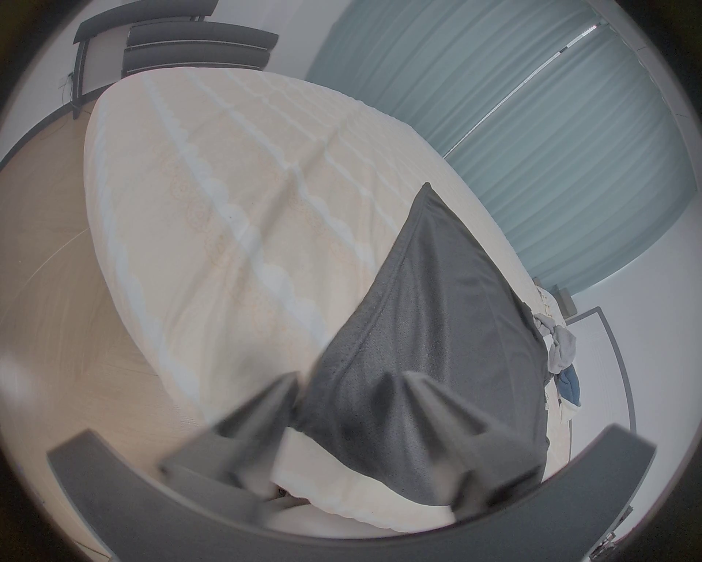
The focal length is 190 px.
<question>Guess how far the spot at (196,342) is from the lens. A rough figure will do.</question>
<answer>Approximately 0.07 metres.</answer>
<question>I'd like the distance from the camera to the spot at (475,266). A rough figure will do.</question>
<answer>The spot at (475,266) sits about 0.29 metres away.</answer>
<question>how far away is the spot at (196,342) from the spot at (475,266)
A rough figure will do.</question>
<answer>Just about 0.37 metres.</answer>
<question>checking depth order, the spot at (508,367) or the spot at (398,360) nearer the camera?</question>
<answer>It looks like the spot at (398,360) is nearer.</answer>
